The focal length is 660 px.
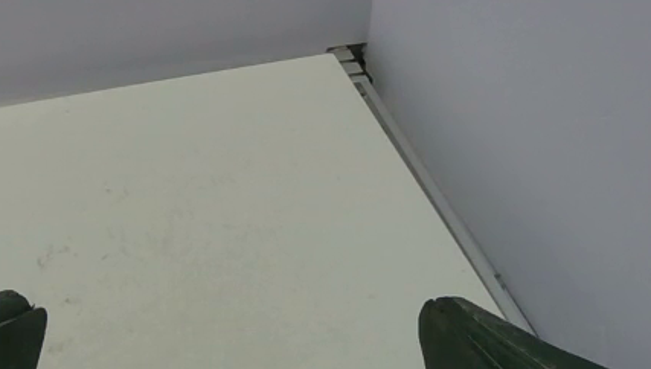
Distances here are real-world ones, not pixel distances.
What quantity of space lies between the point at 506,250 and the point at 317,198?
17.0cm

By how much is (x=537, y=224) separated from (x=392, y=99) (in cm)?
27.2

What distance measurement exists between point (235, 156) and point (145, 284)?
0.17 metres

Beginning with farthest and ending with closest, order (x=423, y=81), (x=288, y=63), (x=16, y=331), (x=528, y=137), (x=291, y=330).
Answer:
(x=288, y=63) → (x=423, y=81) → (x=528, y=137) → (x=291, y=330) → (x=16, y=331)

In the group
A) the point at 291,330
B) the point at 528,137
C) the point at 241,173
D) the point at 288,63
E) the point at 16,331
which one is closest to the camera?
the point at 16,331

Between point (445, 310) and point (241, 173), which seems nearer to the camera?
point (445, 310)

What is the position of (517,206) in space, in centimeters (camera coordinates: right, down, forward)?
(15.7, 1.9, 57.2)

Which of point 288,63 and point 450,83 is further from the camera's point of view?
point 288,63

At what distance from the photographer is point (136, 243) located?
1.775 feet

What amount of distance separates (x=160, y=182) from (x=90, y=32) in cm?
21.4

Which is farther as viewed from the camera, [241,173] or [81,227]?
[241,173]

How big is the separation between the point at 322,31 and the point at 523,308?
0.39m

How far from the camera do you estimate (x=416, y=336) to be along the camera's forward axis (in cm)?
49.0

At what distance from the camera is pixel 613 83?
0.46 m

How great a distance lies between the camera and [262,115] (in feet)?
2.24

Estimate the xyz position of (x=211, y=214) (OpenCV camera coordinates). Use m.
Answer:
(-0.101, 0.026, 0.571)

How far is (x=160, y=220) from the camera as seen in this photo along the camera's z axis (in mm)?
561

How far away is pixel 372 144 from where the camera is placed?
2.150ft

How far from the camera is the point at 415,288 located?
523 millimetres

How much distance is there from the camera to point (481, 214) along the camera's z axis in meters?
0.63

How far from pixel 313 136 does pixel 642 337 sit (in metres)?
0.33

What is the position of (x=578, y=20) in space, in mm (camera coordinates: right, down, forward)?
(169, -110, 478)

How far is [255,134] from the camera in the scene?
0.66 m
